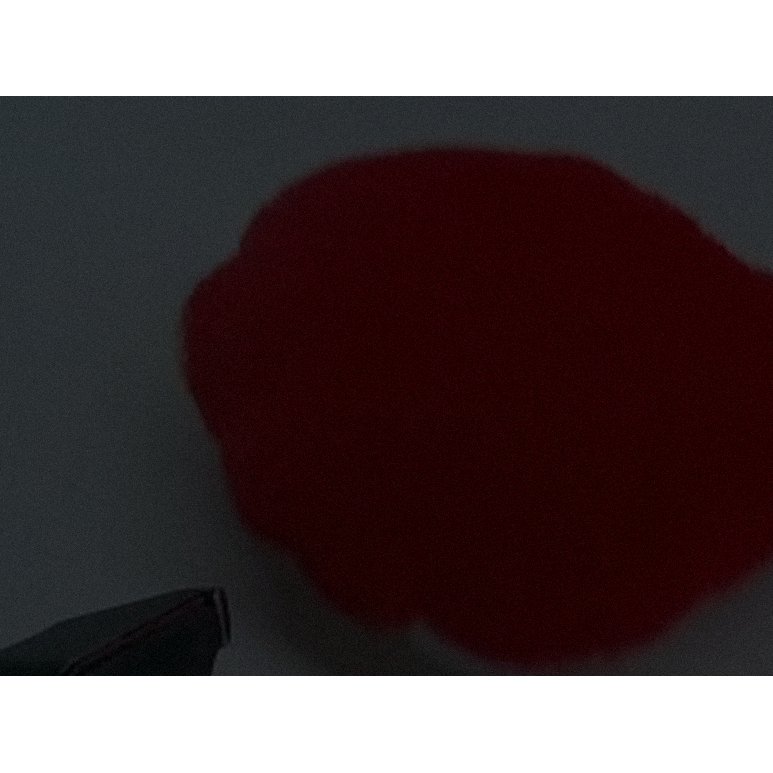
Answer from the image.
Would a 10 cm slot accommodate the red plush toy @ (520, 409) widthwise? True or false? true
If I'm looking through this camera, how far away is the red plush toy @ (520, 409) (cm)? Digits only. 12.4
